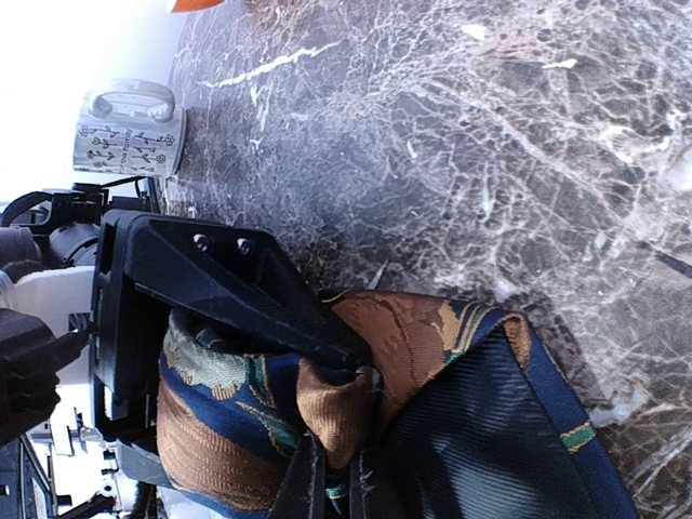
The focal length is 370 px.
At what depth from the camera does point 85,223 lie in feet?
0.665

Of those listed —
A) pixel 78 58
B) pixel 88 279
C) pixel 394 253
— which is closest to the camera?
pixel 394 253

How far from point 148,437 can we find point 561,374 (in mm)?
138

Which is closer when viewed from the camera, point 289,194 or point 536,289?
point 536,289

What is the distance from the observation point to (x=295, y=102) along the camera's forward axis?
16.4 cm

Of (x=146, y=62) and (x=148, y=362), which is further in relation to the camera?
(x=146, y=62)

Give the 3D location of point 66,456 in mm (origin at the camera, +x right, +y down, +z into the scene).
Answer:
(-2292, 1673, 2260)

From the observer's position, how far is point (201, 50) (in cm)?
34.9

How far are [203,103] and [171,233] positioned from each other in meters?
0.253

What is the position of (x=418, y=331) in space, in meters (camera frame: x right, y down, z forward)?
(0.020, 0.017, 0.088)

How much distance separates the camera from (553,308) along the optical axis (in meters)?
0.070

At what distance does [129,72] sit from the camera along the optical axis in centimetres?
53.2

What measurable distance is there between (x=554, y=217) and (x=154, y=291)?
0.110m

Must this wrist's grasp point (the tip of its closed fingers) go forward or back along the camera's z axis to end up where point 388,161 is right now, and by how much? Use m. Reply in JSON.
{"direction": "forward", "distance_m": 0.020}

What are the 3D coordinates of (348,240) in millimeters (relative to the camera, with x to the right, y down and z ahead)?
(4, -7, 129)

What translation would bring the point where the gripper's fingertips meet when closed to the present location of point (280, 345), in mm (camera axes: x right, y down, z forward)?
(-15, -29, 2)

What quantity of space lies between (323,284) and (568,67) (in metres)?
0.109

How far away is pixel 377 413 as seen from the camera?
3.66 inches

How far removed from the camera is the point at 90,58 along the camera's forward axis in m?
0.483

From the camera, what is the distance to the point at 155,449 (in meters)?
0.112

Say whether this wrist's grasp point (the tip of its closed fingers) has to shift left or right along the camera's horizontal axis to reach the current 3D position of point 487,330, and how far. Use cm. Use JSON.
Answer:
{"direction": "right", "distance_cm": 3.2}

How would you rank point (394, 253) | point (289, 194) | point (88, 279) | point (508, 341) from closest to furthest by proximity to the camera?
point (508, 341) < point (394, 253) < point (88, 279) < point (289, 194)

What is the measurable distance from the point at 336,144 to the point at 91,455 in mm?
3503

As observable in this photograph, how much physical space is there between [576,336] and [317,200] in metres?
0.107

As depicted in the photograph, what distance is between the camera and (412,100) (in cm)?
10.5

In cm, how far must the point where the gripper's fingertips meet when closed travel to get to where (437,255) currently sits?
6.0

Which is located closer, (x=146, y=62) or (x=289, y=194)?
(x=289, y=194)
